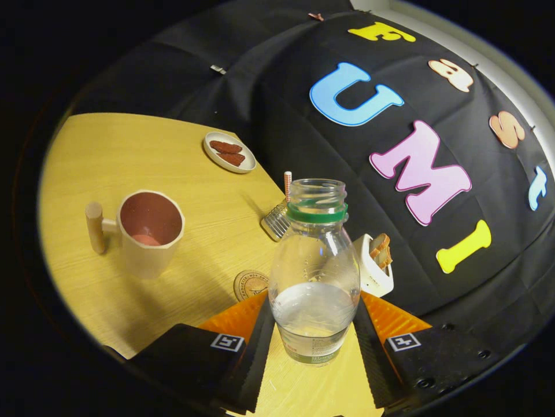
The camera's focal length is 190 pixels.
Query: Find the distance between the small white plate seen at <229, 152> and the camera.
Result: Estimated at 64.2 centimetres.
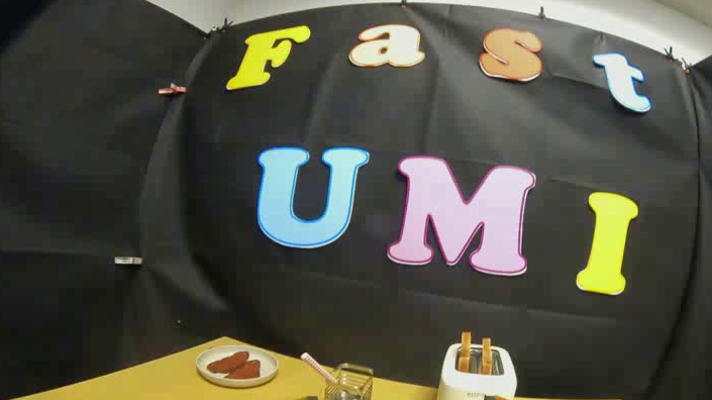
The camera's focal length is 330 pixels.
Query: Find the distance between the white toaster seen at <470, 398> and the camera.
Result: Estimated at 36.3 centimetres.
